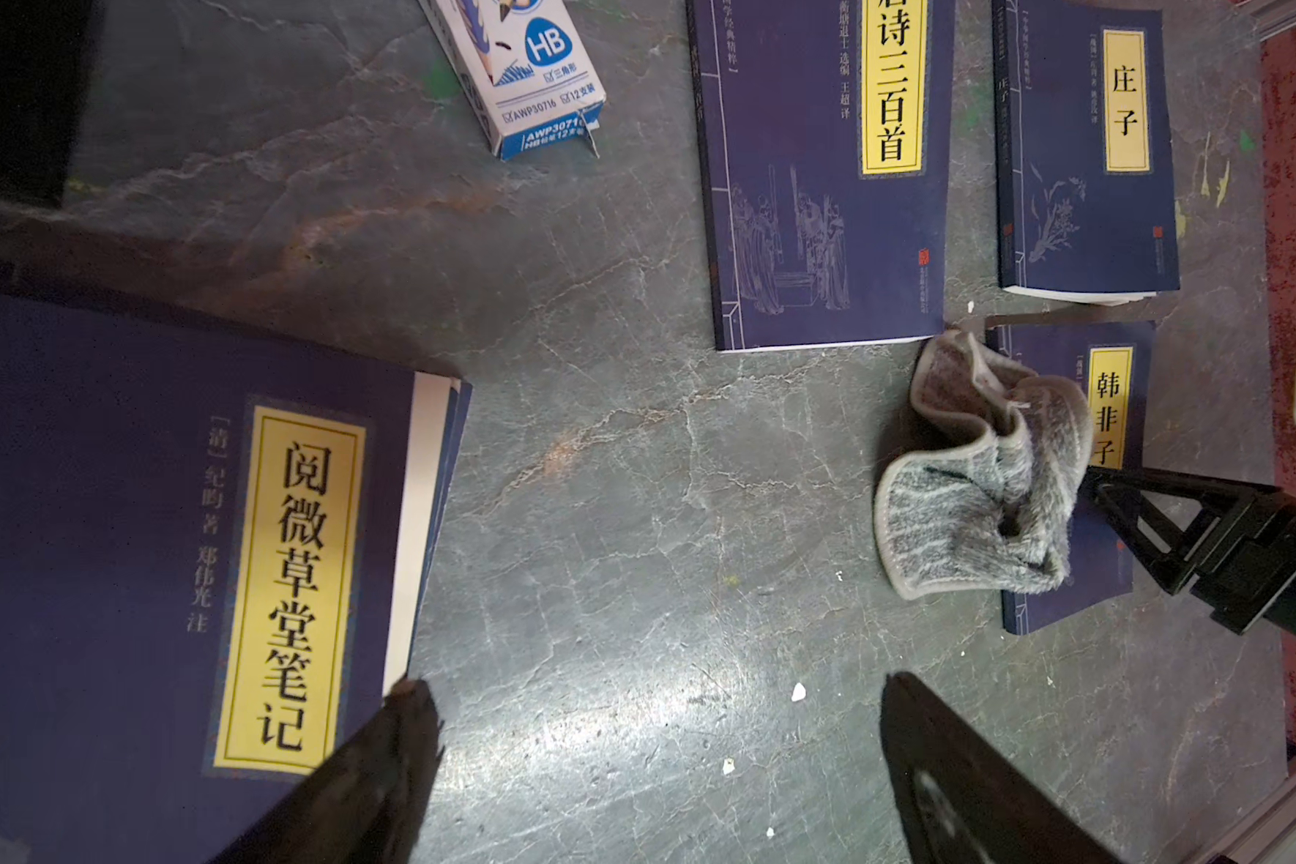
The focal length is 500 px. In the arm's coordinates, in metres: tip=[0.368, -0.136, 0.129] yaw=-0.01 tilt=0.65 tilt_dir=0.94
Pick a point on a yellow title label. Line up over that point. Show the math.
Yellow title label: at (277, 731)
Where the gripper would land: (543, 567)
Gap right in the image ≈ -0.080 m
Gap up in the image ≈ -0.028 m
Image right, in the arm's axes = (cos(yaw), sin(yaw)) = (cos(-0.01), sin(-0.01)) = (1.000, -0.010)
Image up, in the arm's axes = (-sin(yaw), cos(yaw)) = (0.010, 1.000)
Move = gap right · image right + gap up · image up = -0.080 · (1.000, -0.010) + (-0.028) · (0.010, 1.000) = (-0.080, -0.027) m
New position = tip + move = (0.368, -0.136) + (-0.080, -0.027) = (0.288, -0.163) m
Distance to move = √((-0.080)² + (-0.027)²) = 0.084 m
Lined up to begin with (within 0.02 m)? 0.084 ≥ 0.02, so no
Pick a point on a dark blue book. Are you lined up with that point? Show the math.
Dark blue book: at (1102, 356)
Where the gripper would land: (543, 567)
Gap right in the image ≈ 0.384 m
Gap up in the image ≈ 0.105 m
Image right, in the arm's axes = (cos(yaw), sin(yaw)) = (cos(-0.01), sin(-0.01)) = (1.000, -0.010)
Image up, in the arm's axes = (-sin(yaw), cos(yaw)) = (0.010, 1.000)
Move = gap right · image right + gap up · image up = 0.384 · (1.000, -0.010) + 0.105 · (0.010, 1.000) = (0.385, 0.101) m
New position = tip + move = (0.368, -0.136) + (0.385, 0.101) = (0.753, -0.035) m
Distance to move = √(0.385² + 0.101²) = 0.398 m
Lined up (within 0.02 m)? 0.398 ≥ 0.02, so no
